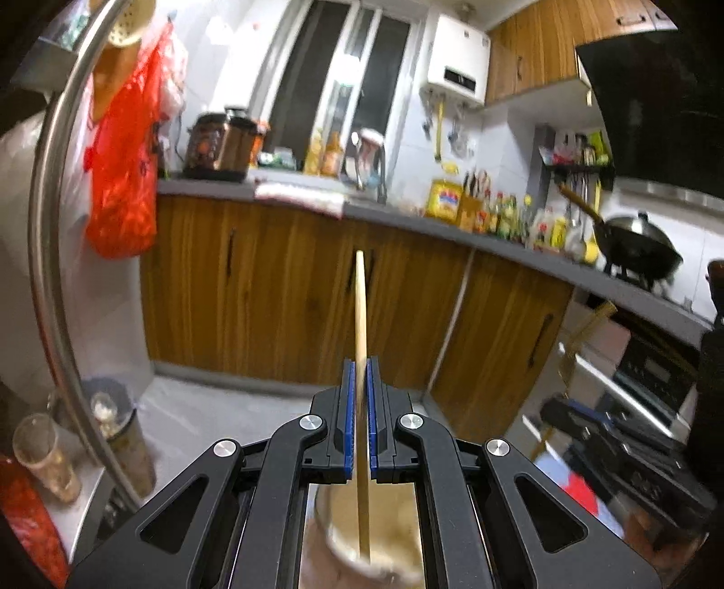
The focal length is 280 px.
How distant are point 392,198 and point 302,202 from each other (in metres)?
0.632

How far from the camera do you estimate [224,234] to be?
79.1 cm

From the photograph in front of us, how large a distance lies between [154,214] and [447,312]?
3.419 ft

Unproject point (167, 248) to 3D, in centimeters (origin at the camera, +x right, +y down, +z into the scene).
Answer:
(-65.2, -17.1, 75.8)

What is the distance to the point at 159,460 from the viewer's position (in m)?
0.588

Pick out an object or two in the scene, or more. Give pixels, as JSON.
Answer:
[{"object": "wooden chopstick", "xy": [359, 307]}, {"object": "cream cup", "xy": [375, 544]}]

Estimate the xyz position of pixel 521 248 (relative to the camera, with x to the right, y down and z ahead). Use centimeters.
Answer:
(45.1, -14.6, 69.4)

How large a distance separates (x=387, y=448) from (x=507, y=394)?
78.3 cm

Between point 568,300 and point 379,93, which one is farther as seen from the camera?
point 379,93

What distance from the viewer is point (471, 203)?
1253mm

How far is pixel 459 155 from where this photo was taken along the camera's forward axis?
4.412 feet

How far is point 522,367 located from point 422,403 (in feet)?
2.045

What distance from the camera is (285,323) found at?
0.936 m

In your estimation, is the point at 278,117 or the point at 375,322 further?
the point at 278,117

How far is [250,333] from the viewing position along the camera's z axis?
0.924 metres

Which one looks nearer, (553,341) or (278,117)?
(553,341)

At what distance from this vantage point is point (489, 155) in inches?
48.99

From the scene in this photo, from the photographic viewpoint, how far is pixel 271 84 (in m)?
1.164
